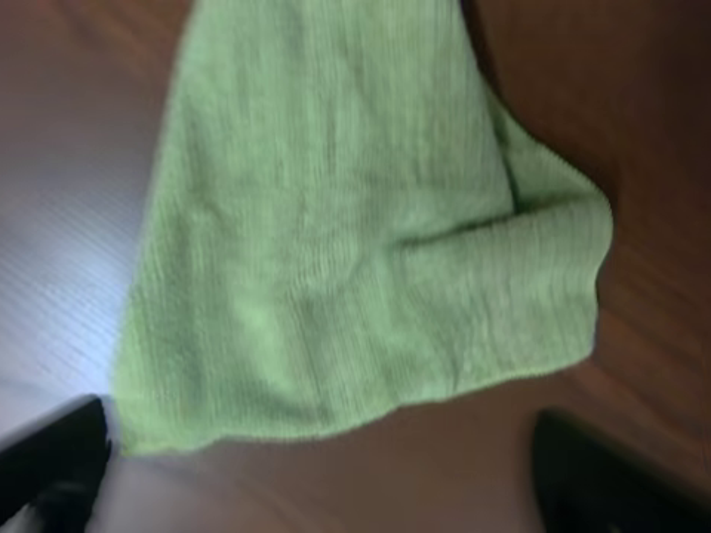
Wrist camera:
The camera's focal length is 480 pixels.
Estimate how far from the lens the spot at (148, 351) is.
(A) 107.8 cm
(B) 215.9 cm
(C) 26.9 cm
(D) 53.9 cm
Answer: (C)
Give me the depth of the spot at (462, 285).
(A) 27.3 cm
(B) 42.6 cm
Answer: (A)
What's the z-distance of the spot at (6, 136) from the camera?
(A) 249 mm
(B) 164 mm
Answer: (A)
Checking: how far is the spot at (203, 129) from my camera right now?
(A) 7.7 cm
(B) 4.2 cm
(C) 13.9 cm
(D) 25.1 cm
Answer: (D)
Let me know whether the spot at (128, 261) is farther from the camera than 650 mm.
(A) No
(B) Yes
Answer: (A)
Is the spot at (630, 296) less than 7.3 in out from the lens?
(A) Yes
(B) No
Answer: (B)
